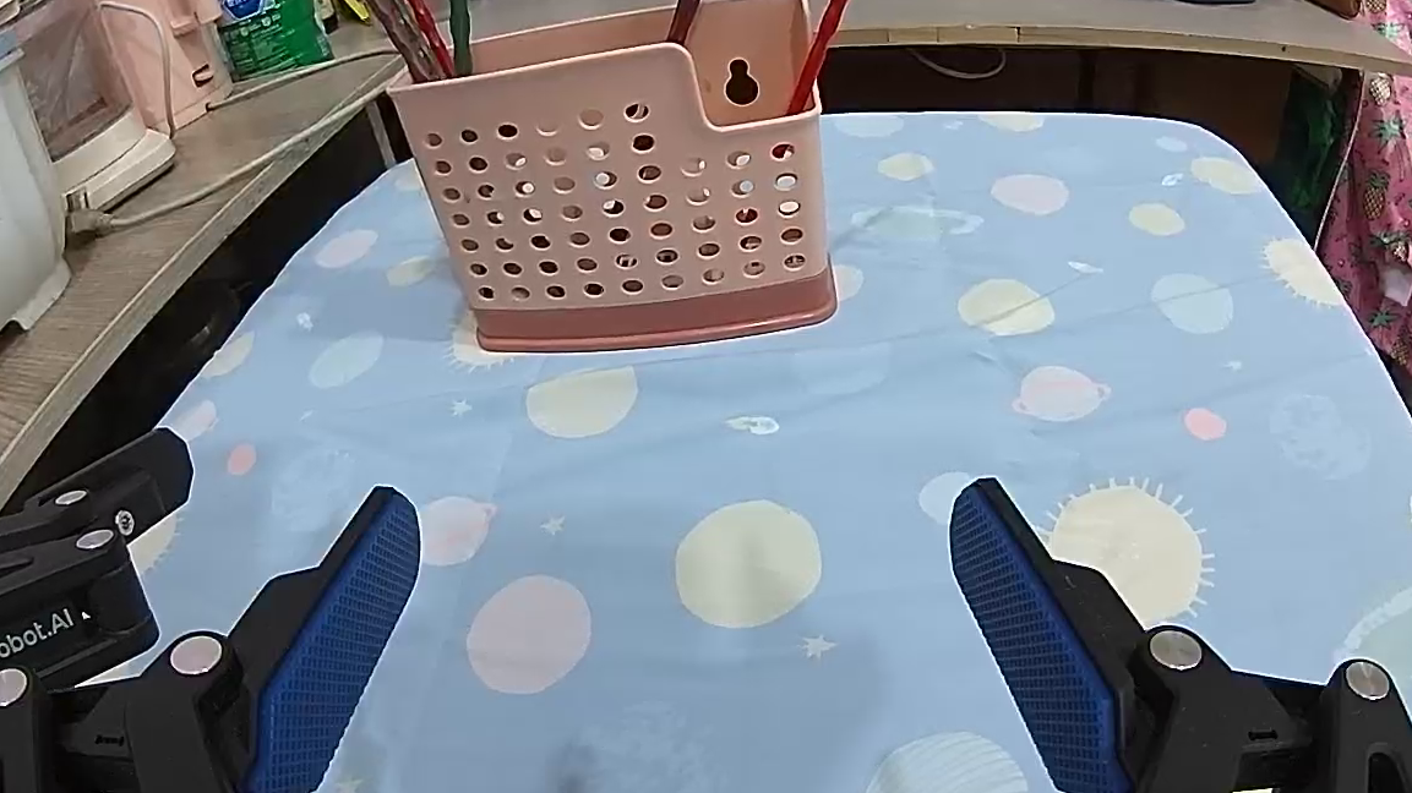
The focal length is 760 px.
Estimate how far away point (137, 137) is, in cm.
55.8
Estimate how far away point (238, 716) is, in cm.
6.3
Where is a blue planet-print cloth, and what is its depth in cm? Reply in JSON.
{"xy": [685, 769], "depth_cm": 20.2}
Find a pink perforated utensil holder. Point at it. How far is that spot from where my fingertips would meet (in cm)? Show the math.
Where the fingertips would meet: pixel (693, 505), depth ≈ 12.9 cm
Pink perforated utensil holder: pixel (610, 189), depth ≈ 32.2 cm
Ahead = object depth − fingertip depth = 32.2 − 12.9 = 19.3 cm
Right of the fingertips ≈ -3.4 cm
Down from the fingertips ≈ -8.2 cm
Total distance = √(ahead² + right² + down²) = √(19.3² + (-3.4)² + (-8.2)²) = 21.2 cm
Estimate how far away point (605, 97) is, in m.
0.297
